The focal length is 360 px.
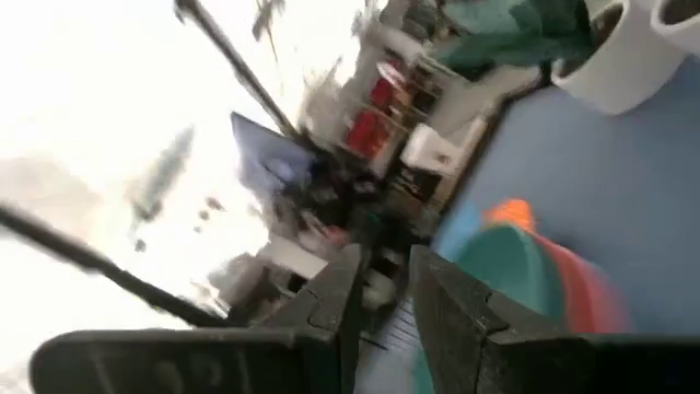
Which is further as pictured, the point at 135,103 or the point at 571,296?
the point at 135,103

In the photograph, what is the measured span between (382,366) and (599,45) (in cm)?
63.7

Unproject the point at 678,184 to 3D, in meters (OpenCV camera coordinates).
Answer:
(0.255, -0.011, 0.271)

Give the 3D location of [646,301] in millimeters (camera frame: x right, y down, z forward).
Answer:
(212, 74, 250)

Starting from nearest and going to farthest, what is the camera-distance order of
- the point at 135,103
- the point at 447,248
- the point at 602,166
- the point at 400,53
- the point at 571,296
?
the point at 571,296 < the point at 602,166 < the point at 447,248 < the point at 135,103 < the point at 400,53

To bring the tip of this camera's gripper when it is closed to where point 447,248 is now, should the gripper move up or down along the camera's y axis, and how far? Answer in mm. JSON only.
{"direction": "down", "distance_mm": 79}

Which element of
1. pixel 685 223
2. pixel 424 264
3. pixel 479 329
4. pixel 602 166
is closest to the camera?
pixel 479 329

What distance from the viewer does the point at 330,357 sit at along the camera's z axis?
58mm

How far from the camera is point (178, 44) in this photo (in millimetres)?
2780

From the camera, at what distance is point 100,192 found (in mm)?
2644

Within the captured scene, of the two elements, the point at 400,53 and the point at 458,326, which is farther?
the point at 400,53

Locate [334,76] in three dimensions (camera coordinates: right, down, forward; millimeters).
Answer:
(-227, -1501, 4286)

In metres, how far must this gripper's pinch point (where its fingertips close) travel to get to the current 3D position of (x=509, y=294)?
0.21

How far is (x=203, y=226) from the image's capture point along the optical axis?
10.760 ft

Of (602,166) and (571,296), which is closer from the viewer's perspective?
(571,296)

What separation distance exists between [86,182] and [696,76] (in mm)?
3196

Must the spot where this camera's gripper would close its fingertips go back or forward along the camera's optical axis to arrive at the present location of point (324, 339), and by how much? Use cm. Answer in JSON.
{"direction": "back", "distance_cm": 5.5}

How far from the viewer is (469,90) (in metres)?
3.94

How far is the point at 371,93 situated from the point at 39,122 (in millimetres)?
3520

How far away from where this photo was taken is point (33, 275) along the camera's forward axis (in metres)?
2.22

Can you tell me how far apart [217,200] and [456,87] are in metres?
3.33

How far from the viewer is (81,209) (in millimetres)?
2578

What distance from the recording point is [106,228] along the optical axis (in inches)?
107.60

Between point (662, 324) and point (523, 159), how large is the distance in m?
0.36

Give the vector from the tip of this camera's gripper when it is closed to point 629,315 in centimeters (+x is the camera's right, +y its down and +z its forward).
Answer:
(19.5, 6.8, 14.8)

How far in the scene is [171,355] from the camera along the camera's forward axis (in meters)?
0.03

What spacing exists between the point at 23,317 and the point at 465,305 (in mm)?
3078
